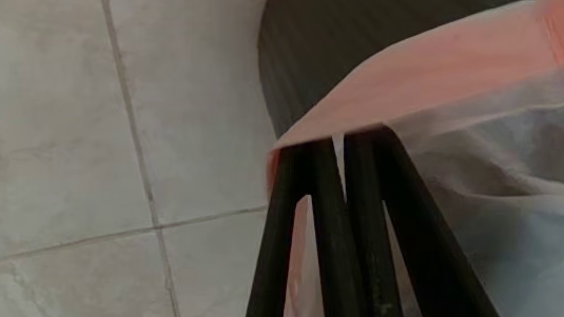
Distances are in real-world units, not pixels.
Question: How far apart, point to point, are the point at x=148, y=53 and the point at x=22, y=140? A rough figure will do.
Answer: About 8 cm, straight-line.

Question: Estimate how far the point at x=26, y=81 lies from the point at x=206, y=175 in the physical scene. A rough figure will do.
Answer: Looks like 11 cm.

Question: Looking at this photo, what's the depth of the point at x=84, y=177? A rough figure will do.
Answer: Maybe 39 cm.

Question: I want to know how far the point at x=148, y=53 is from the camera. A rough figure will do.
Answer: About 36 cm.

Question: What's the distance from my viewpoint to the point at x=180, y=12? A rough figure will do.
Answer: It's roughly 36 cm from the lens.

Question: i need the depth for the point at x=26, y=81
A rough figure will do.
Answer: It's 36 cm away.

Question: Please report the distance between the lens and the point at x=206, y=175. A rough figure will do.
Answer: Around 40 cm.

